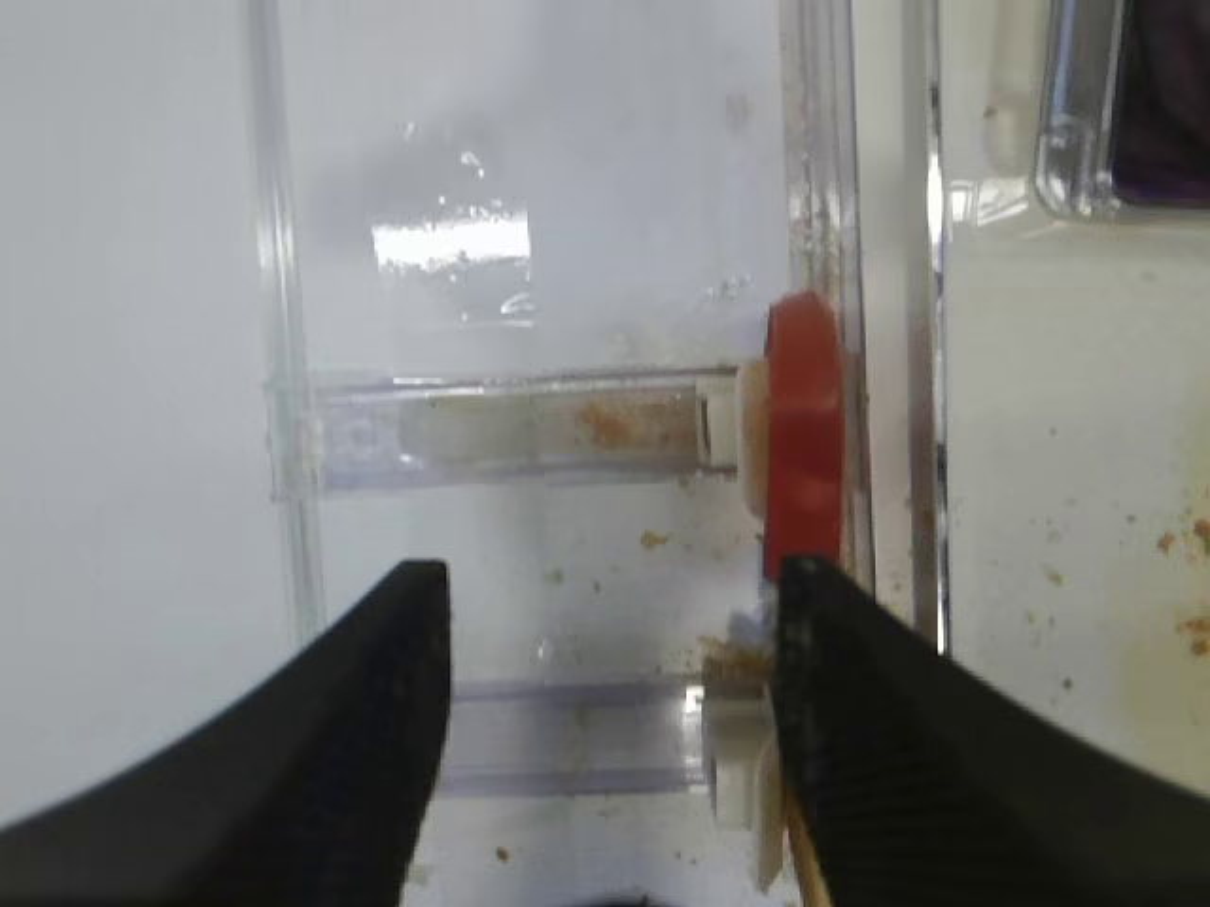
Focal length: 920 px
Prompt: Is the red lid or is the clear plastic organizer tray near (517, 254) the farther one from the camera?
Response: The clear plastic organizer tray.

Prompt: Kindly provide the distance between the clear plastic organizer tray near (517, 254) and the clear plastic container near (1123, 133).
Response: 17.6 centimetres.

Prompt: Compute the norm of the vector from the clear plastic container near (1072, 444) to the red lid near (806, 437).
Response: 10.5 centimetres.

